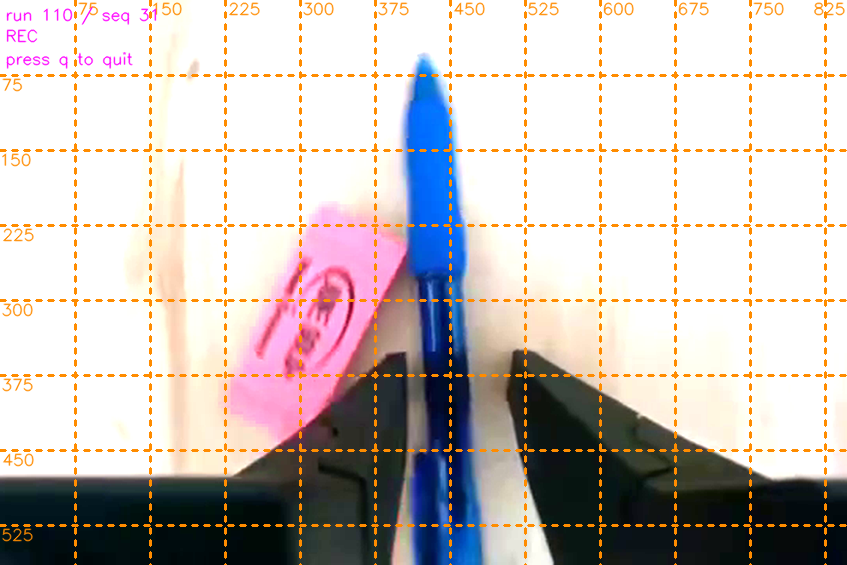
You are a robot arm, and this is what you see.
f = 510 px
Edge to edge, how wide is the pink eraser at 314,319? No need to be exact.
approximately 17 millimeters
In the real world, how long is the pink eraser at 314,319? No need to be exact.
approximately 41 millimeters
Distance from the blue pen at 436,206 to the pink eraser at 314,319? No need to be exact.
approximately 29 millimeters
